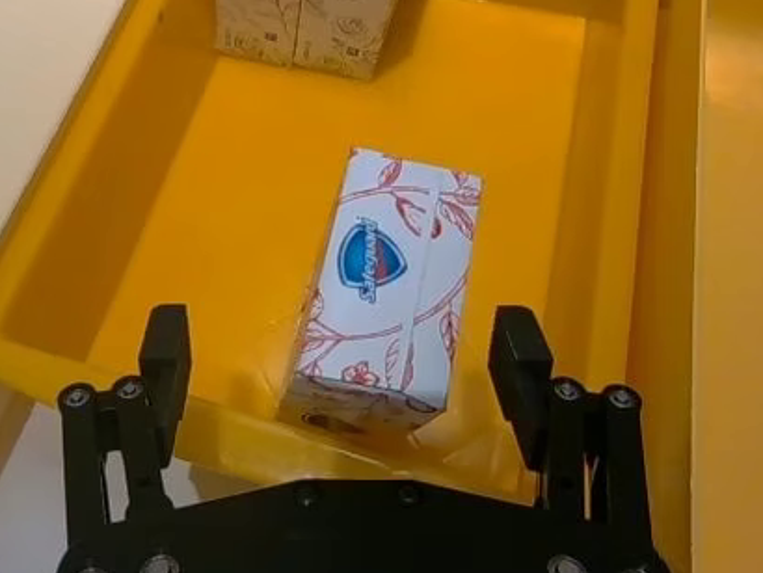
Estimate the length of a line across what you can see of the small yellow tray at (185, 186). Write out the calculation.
Physical size ≈ 18.0 cm
Edge pixels: (55, 138), (639, 189)
Apparent size = √((639 - 55)² + (189 - 138)²) = 586 px
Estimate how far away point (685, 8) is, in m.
0.211
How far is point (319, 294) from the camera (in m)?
0.170
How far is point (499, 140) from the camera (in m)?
0.307
